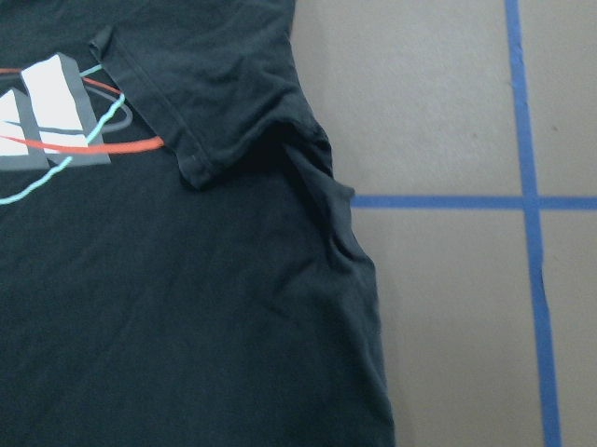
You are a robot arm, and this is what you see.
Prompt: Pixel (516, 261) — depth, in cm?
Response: Looks like 27.8 cm.

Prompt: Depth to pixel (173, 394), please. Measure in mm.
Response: I'd say 276 mm.

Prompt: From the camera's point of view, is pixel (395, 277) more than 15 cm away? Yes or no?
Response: Yes.

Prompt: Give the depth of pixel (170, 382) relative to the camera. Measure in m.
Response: It's about 0.279 m away.

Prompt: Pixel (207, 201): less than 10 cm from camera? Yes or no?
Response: No.

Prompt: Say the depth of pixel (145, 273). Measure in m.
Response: About 0.302 m from the camera.

